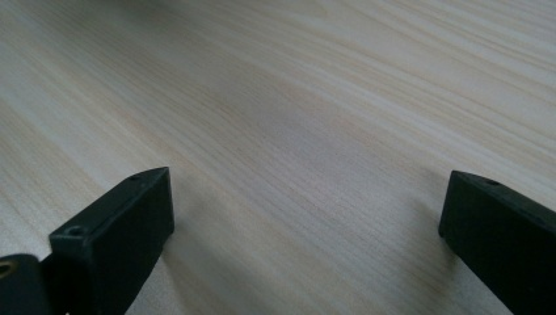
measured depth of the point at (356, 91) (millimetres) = 126
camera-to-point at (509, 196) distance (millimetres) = 67
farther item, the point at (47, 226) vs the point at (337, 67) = point at (337, 67)
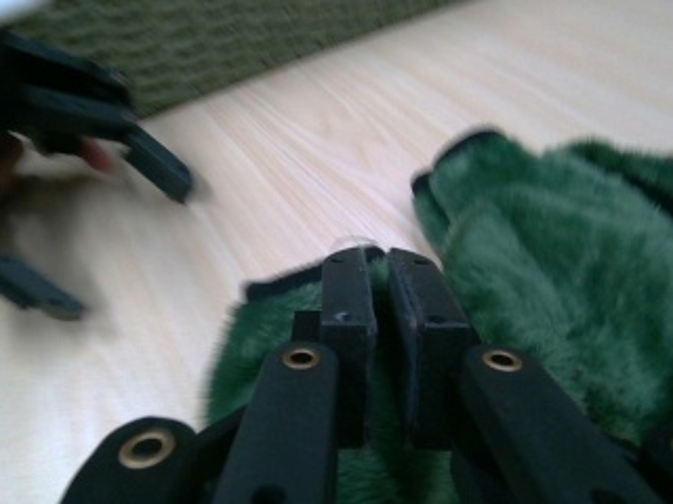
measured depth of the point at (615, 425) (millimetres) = 140
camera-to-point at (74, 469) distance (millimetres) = 167
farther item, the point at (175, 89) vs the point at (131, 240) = point at (175, 89)
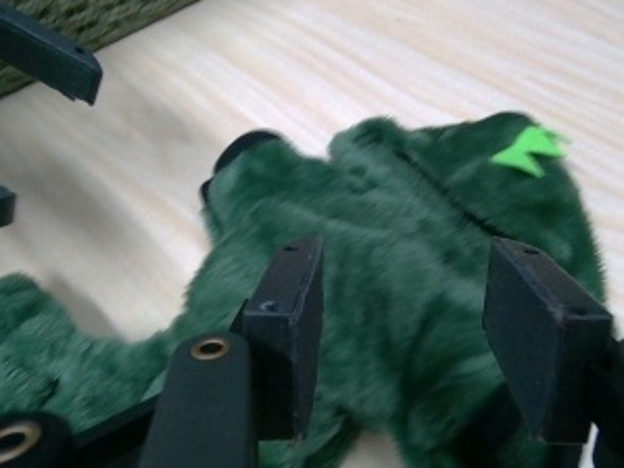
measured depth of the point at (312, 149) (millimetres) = 244
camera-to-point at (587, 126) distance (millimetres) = 227
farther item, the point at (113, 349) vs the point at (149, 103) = point at (149, 103)
